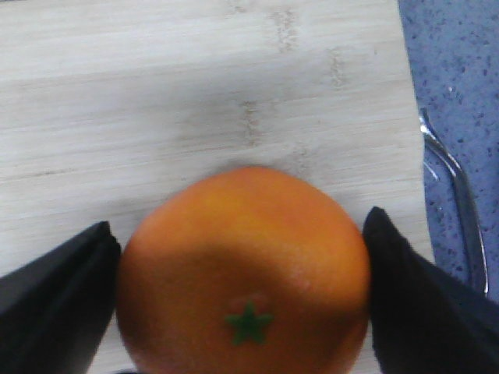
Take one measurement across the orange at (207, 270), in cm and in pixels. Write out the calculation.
Physical size ~ 6.5 cm
Edges: (119, 270), (369, 270)
Size in pixels = 369 - 119 = 250 px
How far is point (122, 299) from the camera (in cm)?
9.8
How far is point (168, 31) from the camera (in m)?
0.16
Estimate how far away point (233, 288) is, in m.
0.09
